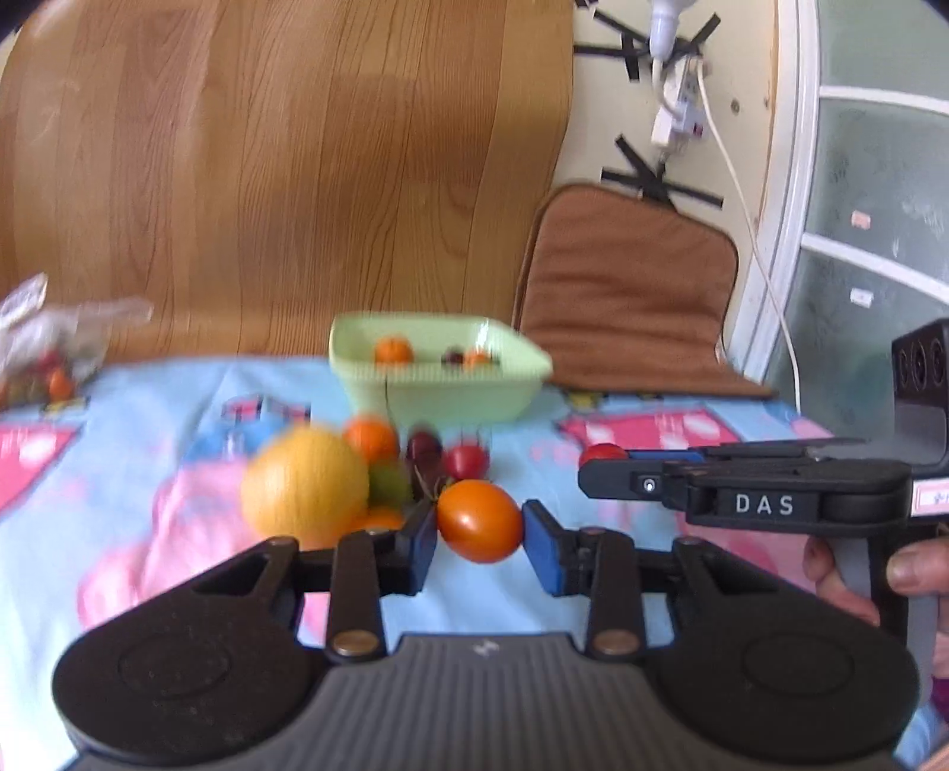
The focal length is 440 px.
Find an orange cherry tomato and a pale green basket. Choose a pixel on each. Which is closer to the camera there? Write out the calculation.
Orange cherry tomato: at (479, 520), depth ≈ 13.5 cm
Pale green basket: at (426, 392), depth ≈ 31.0 cm
Compare the depths: 13.5 < 31.0
Closer: orange cherry tomato
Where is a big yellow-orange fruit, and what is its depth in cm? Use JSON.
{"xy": [304, 488], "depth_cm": 17.8}
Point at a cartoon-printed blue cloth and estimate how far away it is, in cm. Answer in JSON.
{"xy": [120, 488], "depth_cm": 20.5}
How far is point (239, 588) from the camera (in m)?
0.07
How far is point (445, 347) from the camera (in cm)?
46.0
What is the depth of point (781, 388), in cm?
63.7
